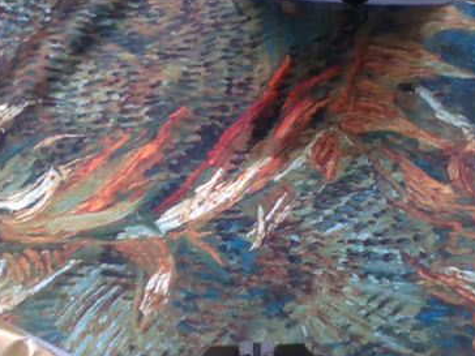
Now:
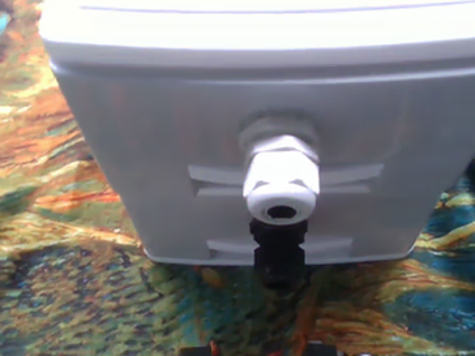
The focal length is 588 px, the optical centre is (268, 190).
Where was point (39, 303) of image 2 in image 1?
[154, 15]
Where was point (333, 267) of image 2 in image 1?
[387, 7]
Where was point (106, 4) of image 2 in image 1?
out of view
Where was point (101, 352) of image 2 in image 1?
[204, 55]
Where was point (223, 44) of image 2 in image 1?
out of view
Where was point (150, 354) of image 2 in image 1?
[241, 59]
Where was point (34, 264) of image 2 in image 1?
out of view
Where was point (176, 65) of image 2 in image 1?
out of view
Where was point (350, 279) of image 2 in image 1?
[399, 17]
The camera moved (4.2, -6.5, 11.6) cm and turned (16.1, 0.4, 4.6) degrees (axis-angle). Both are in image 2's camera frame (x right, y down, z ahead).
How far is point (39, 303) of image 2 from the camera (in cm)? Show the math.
Match in image 1: (154, 15)
Lens distortion: small
Corrected for the turn = (154, 15) rotated by (-16.1, -0.4, -4.6) degrees = (148, 194)
Shift in x = 148 - 39 = 109 px
Pixels from centre = 148 - 268 = -120 px
Depth = (focal length × move right - pixels from centre × move ahead) / shift = (588 × 4.2 - (-120) × 11.6) / 109 = (2469.6 - (-1392)) / 109 = 3861.6 / 109 = 35.4 cm
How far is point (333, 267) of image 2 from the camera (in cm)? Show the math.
Match in image 1: (387, 7)
Lens distortion: small
Corrected for the turn = (387, 7) rotated by (-16.1, -0.4, -4.6) degrees = (369, 170)
Shift in y = 170 - 267 = -97 px
Pixels from centre = 170 - 190 = -20 px
Depth = (focal length × move down - pixels from centre × move ahead) / shift = (588 × (-6.5) - (-20) × 11.6) / (-97) = (-3822 - (-232)) / (-97) = -3590 / (-97) = 37.0 cm
